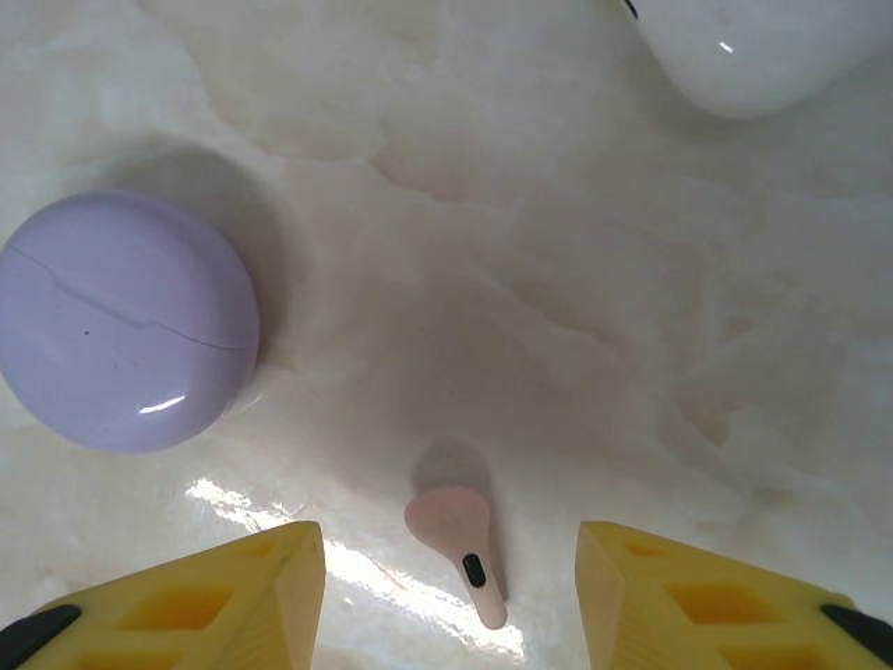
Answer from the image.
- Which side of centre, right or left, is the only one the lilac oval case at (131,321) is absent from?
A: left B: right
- B
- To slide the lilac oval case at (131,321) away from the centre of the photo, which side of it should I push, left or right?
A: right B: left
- A
